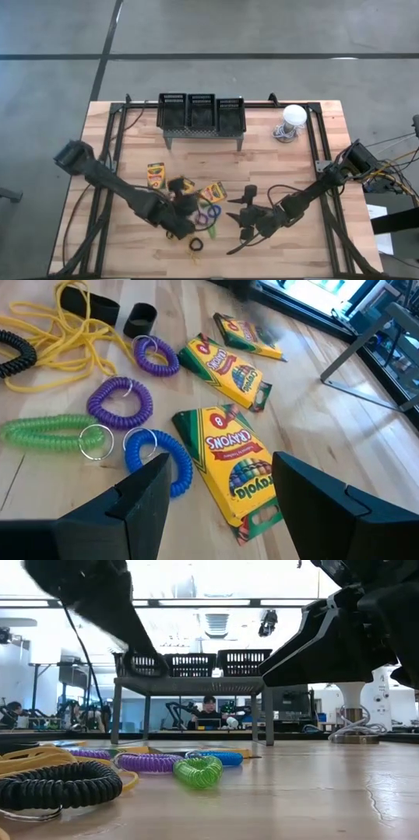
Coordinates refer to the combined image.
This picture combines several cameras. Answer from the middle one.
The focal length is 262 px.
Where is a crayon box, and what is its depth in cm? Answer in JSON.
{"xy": [235, 462], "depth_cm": 21.4}
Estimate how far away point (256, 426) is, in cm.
27.4
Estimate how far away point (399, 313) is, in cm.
32.2
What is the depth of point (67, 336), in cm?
22.6
